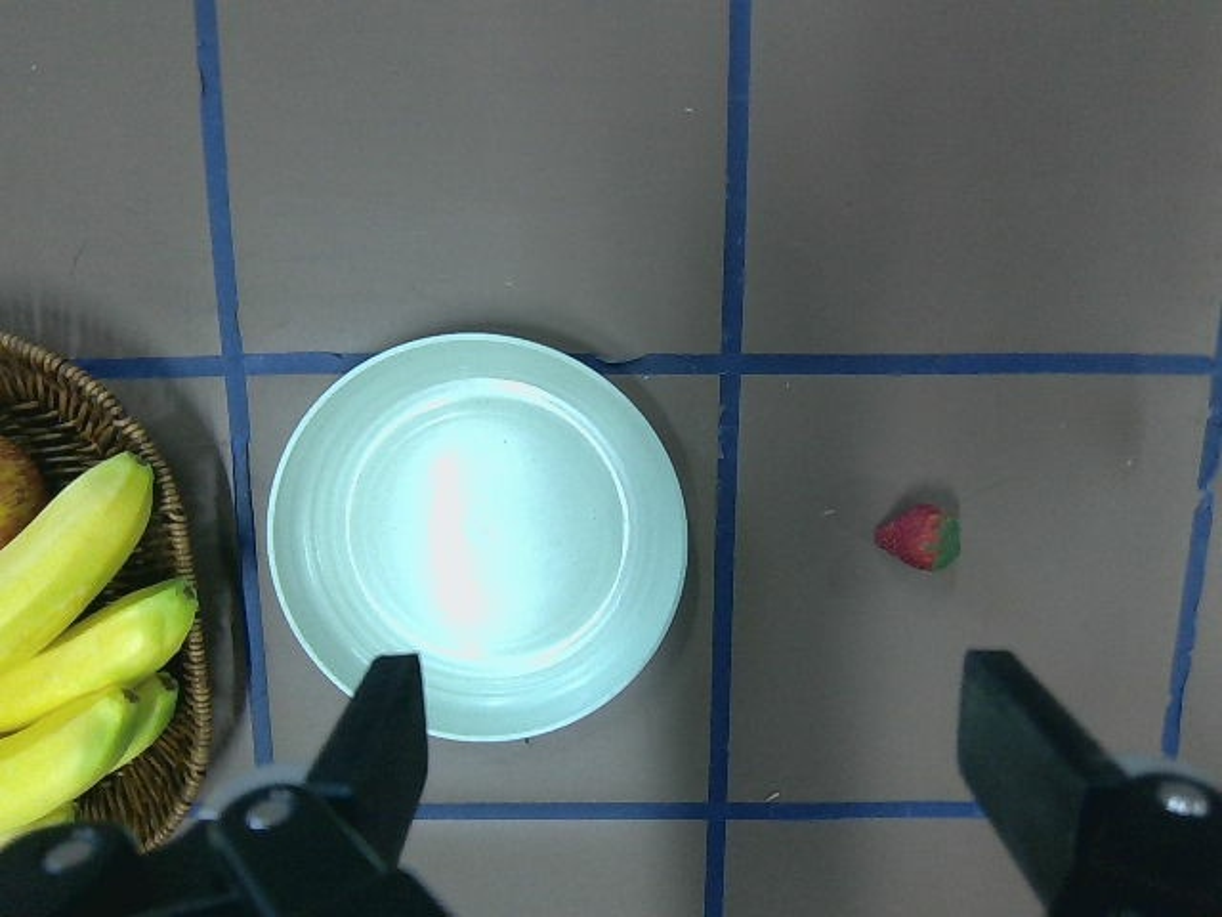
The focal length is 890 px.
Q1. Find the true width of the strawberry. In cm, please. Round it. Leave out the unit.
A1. 3

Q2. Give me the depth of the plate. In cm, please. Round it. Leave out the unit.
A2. 43

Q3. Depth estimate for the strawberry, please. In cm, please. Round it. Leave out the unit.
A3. 42

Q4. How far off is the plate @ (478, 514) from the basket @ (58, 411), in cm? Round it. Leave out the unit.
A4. 20

